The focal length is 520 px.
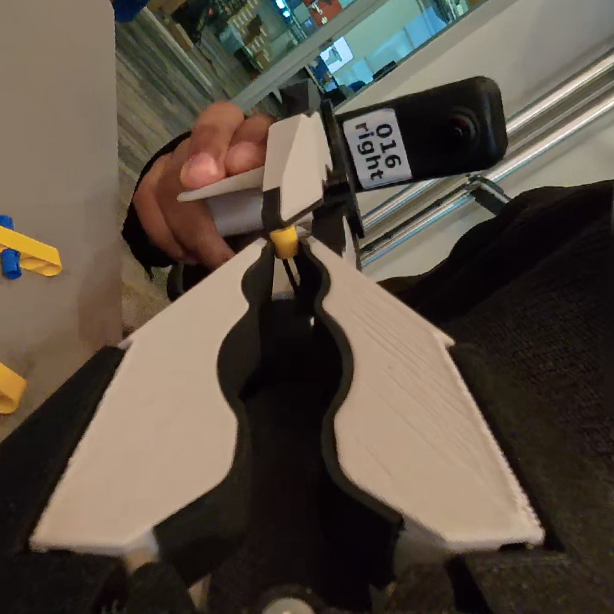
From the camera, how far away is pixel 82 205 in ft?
0.762

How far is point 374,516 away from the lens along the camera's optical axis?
0.226ft

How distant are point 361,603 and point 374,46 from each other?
4.853 metres

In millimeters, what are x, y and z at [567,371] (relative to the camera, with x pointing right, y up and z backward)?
(122, -30, -251)

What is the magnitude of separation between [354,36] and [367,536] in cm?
483.3

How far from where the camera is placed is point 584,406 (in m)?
0.234

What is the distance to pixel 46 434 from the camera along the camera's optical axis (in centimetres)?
7.7

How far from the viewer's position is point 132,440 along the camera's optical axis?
0.251 feet

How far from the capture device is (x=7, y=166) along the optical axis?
199mm

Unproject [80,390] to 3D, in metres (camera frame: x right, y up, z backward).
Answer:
(-0.037, -0.013, -0.084)

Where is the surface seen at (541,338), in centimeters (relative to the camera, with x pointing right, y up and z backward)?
(12.0, -1.5, -27.2)

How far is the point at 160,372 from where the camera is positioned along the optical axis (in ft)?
0.290

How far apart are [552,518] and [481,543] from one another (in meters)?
0.010

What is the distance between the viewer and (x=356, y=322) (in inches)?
4.02

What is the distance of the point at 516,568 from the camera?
0.063 metres
